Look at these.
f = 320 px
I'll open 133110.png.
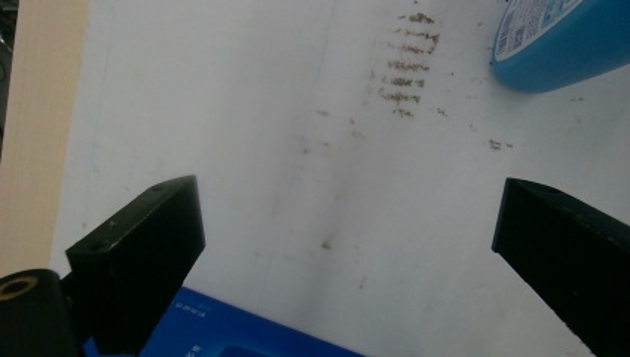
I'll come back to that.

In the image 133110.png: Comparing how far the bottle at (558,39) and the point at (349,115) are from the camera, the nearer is the bottle at (558,39).
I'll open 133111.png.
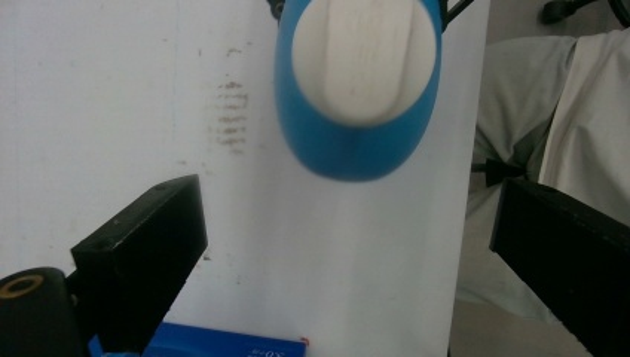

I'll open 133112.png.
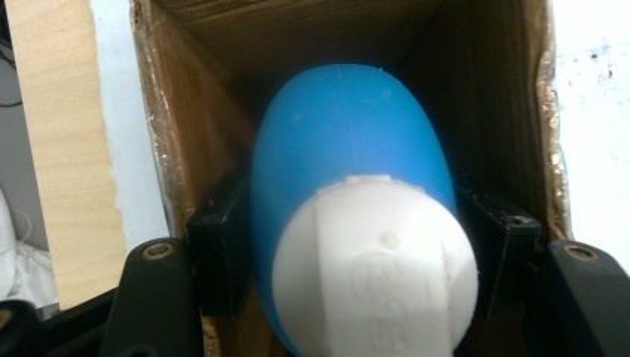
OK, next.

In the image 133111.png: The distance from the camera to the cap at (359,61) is 6.9 cm.
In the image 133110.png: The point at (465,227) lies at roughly 23.7 cm from the camera.
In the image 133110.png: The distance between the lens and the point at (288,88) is 24.7 cm.
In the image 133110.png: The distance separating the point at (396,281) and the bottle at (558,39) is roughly 18.3 cm.
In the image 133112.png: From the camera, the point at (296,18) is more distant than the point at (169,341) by 5.8 cm.
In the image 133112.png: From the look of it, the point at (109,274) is 27.3 cm from the camera.
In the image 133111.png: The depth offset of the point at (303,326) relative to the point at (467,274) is -11.8 cm.
